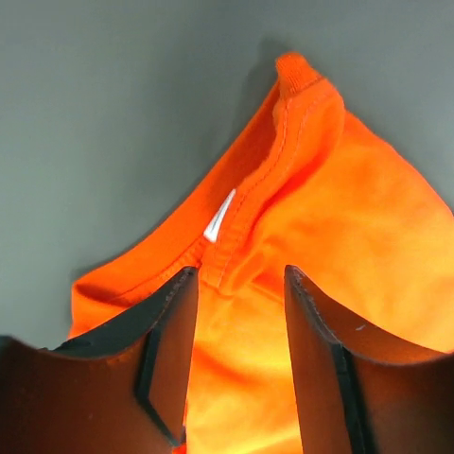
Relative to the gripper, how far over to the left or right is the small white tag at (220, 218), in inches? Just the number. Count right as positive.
-0.4

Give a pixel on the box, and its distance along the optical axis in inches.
No box in this image.

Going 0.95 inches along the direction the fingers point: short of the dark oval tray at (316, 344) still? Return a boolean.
Not in view.

